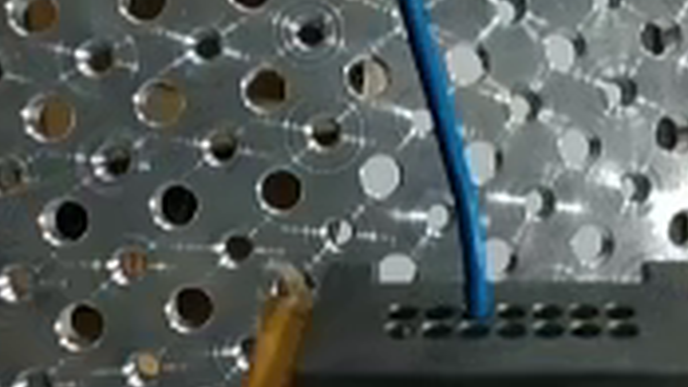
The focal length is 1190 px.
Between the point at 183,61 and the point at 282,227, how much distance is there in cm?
3.7

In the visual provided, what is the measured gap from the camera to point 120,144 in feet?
0.766

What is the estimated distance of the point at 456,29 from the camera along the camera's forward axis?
0.234 metres

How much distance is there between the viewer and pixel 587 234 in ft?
0.771

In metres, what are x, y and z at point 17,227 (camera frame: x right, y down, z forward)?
(-0.061, 0.006, 0.233)

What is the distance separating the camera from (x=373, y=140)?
23.4 cm

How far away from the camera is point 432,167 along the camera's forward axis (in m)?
0.234

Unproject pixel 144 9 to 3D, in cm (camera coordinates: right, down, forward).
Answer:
(-3.8, -3.5, 23.6)

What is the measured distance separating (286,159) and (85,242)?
4.1 centimetres

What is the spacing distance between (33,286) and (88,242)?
13 millimetres

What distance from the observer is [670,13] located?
0.235 m

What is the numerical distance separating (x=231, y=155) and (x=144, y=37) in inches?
1.09

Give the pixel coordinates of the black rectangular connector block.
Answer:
(508, 337)

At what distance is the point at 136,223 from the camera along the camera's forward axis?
234 mm

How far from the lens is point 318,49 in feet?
0.767
